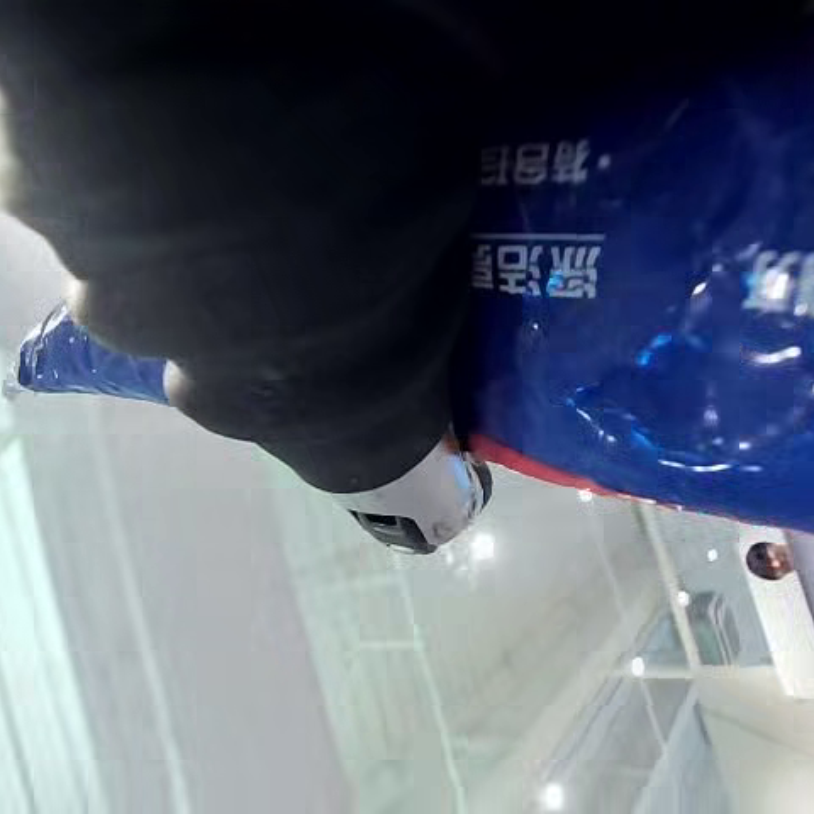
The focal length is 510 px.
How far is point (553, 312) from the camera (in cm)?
6.6
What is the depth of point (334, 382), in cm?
6.5
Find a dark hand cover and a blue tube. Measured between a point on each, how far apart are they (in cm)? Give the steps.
Dark hand cover: pixel (267, 255), depth ≈ 5.2 cm
Blue tube: pixel (738, 341), depth ≈ 5.6 cm
Offset across the image ≈ 5.1 cm
Depth offset = 5.6 - 5.2 = 0.4 cm
Total distance = sqrt(offset across the image^2 + depth offset^2) = sqrt(5.1^2 + 0.4^2) = 5.1 cm
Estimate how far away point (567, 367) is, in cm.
6.8
